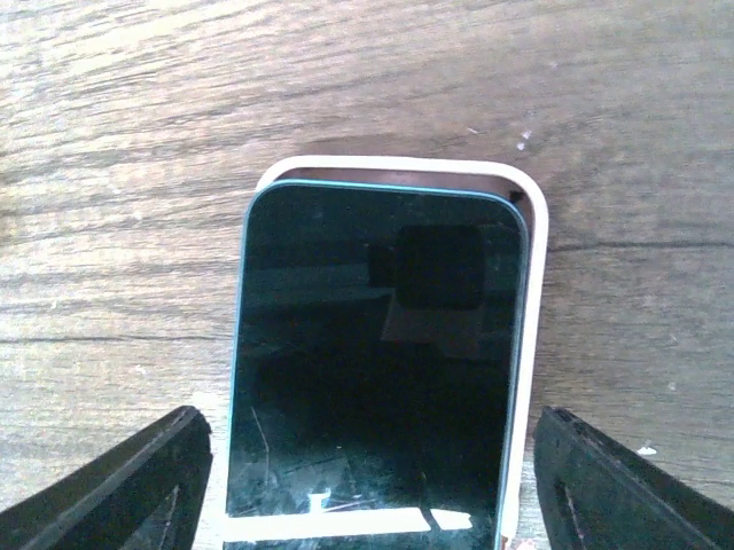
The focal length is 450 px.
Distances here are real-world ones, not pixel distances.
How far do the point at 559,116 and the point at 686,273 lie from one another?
0.050 meters

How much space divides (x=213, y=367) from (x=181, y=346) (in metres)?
0.013

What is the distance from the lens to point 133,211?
0.145 m

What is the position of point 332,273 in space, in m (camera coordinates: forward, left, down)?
(0.113, 0.008, 0.000)

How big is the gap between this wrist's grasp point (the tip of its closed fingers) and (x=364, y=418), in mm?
18

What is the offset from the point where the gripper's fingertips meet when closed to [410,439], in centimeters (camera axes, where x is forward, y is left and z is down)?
(1.6, -1.0, 0.7)

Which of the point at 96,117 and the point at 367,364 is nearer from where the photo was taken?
the point at 367,364

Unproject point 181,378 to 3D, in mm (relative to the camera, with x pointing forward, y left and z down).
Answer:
(145, 60, 34)

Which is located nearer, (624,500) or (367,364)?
(624,500)

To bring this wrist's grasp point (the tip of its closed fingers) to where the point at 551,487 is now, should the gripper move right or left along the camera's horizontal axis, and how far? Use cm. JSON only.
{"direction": "right", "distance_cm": 3.7}

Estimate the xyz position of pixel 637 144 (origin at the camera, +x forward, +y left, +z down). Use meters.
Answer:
(0.109, -0.067, -0.032)

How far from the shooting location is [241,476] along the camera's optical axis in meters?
0.120

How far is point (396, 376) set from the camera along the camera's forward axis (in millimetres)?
111

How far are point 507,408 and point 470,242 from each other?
4.1 centimetres

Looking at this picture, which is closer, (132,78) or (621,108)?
(621,108)

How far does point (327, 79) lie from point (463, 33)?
3.9 cm

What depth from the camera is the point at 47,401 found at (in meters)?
0.159

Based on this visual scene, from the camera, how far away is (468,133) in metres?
0.118

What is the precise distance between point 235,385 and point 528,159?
0.097 m

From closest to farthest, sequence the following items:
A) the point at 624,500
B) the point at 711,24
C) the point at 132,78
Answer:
the point at 624,500, the point at 711,24, the point at 132,78

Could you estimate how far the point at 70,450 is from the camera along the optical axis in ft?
0.520

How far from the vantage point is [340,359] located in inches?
4.47

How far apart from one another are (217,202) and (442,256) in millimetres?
73

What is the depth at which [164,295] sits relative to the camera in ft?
0.473

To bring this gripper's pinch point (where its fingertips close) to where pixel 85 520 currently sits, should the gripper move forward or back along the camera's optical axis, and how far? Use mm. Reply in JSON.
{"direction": "back", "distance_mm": 37}

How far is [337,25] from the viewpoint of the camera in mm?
125

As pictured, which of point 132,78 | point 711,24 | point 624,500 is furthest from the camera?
point 132,78
